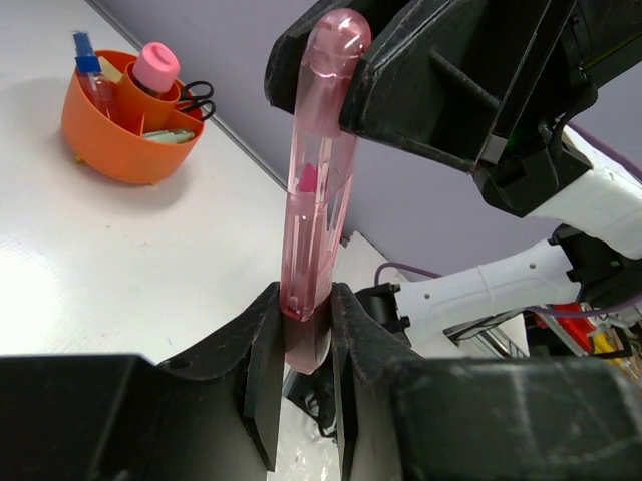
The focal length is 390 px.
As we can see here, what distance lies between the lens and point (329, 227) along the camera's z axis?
0.360ft

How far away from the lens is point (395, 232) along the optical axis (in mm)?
766

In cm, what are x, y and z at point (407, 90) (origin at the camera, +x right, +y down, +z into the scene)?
(2.0, -3.7, 9.3)

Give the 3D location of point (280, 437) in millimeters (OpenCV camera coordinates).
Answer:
(-9, 38, 78)

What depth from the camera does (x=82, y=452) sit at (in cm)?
2.9

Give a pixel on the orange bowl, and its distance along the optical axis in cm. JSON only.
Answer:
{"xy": [109, 135], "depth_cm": 41.7}

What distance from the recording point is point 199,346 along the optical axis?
0.08 m

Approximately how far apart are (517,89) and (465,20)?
53mm

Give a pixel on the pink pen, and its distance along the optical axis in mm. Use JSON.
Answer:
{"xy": [317, 189], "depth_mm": 100}

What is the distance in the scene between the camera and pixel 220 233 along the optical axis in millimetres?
552

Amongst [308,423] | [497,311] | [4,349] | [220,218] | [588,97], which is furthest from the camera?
[220,218]

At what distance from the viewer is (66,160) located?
1.488ft

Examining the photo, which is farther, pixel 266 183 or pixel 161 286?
pixel 266 183

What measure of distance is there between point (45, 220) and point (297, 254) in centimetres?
40.4

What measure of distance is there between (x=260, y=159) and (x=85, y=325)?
1.438 ft

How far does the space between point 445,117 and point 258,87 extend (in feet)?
2.07

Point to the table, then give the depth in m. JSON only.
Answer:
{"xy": [121, 262], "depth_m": 0.434}

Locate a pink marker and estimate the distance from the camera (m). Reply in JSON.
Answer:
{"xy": [156, 68], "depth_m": 0.414}

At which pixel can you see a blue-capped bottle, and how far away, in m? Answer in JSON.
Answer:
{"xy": [84, 51], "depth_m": 0.401}

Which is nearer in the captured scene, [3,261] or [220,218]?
[3,261]

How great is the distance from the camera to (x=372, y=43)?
82 millimetres

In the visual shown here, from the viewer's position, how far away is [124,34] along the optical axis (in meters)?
0.67
